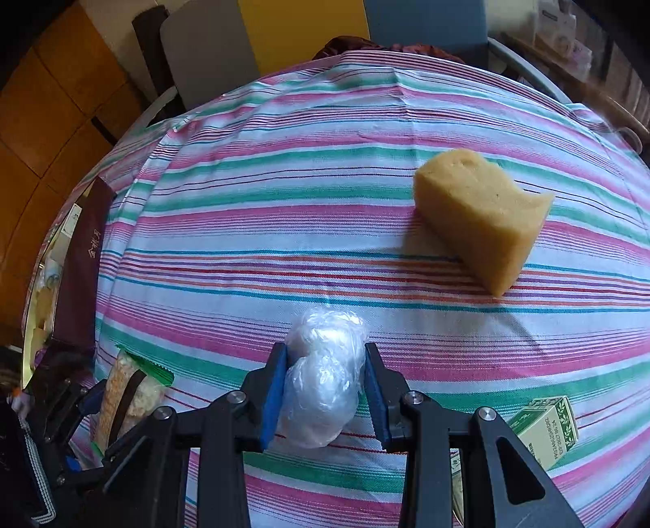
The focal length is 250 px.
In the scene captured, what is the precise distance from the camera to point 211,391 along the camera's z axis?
13.1 centimetres

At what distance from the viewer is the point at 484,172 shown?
0.354ft

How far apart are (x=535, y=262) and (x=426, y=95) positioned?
0.211 m

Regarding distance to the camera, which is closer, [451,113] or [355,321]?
[355,321]

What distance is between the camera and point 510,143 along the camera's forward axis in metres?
0.159

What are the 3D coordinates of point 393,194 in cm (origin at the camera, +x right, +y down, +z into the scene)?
(4.8, -6.1, 16.0)

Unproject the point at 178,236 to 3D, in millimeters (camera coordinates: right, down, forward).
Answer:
(-125, -40, 186)

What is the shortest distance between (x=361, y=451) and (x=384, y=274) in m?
0.098

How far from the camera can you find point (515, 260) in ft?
0.307

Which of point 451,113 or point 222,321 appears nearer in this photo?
point 222,321

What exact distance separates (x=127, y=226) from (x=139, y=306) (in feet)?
0.438

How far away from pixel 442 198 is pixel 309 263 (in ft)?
0.282

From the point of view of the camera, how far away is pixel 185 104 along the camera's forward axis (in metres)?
0.703

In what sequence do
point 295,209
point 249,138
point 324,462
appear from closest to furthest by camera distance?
point 324,462 → point 295,209 → point 249,138

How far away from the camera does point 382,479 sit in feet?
0.311

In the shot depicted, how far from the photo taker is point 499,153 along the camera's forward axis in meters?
0.157

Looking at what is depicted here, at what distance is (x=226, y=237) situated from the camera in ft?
0.569

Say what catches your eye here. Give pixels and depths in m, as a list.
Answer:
- striped tablecloth [284, 203]: 0.175 m
- plastic-wrapped ball [323, 378]: 0.088 m
